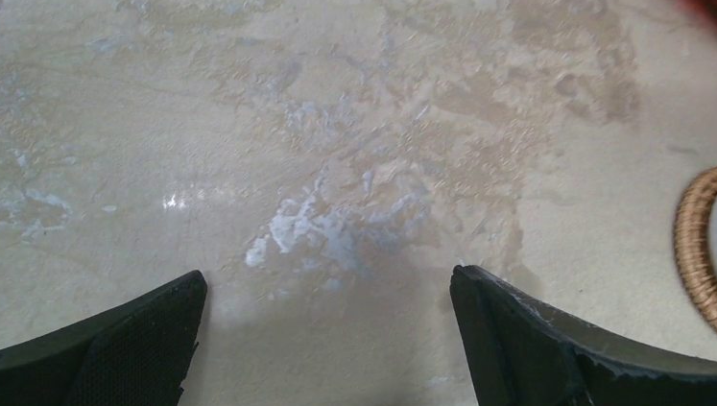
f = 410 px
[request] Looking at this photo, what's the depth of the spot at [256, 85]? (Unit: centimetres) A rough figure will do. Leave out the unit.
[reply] 18
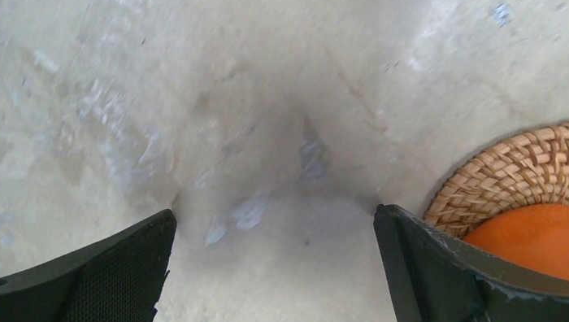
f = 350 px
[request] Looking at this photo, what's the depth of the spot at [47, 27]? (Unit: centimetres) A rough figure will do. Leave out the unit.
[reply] 12
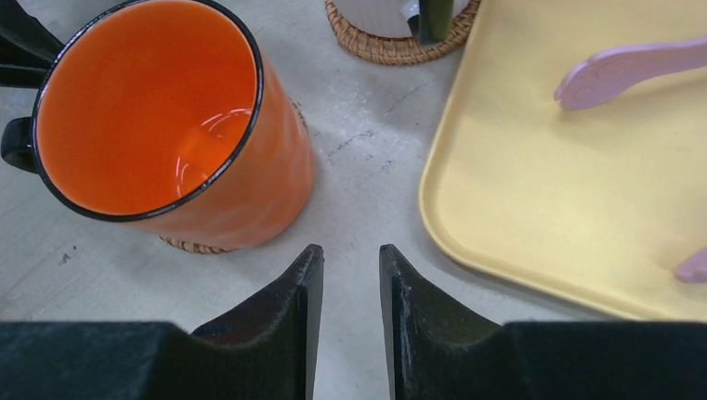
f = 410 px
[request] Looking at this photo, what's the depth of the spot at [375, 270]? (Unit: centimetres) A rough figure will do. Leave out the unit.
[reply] 20
